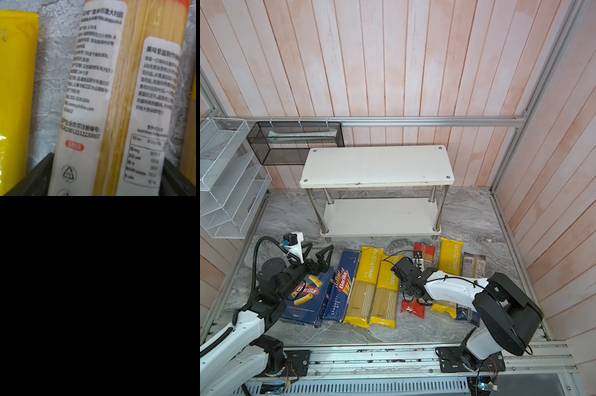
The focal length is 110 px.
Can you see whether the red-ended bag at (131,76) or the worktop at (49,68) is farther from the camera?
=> the worktop
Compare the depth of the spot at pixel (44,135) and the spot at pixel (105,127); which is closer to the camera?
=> the spot at pixel (105,127)
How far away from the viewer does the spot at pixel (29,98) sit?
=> roughly 91 millimeters
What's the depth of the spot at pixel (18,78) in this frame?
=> roughly 83 millimeters
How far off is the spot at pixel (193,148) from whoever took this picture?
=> roughly 88 millimeters
